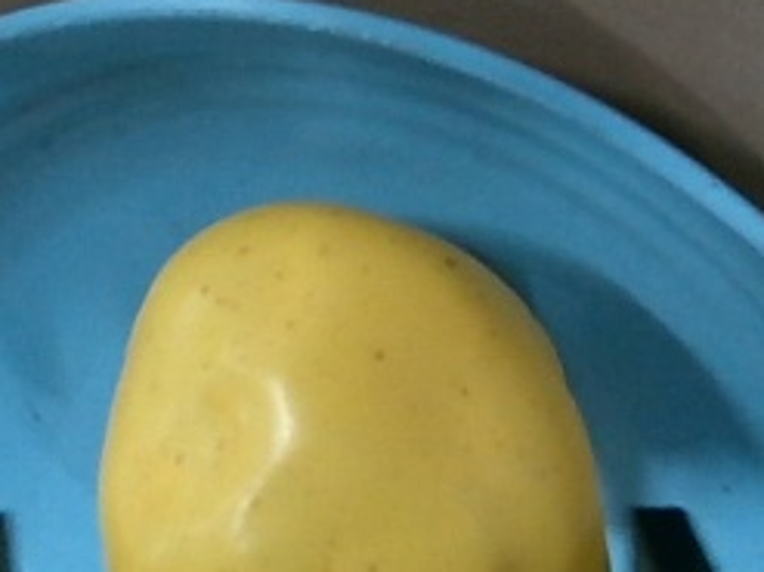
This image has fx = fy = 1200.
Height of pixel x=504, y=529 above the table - 4.0 centimetres
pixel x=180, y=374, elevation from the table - 4.3 centimetres
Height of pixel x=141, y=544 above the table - 5.1 centimetres
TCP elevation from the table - 1.8 centimetres
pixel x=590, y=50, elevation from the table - 0.0 centimetres
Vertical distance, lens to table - 14.5 centimetres
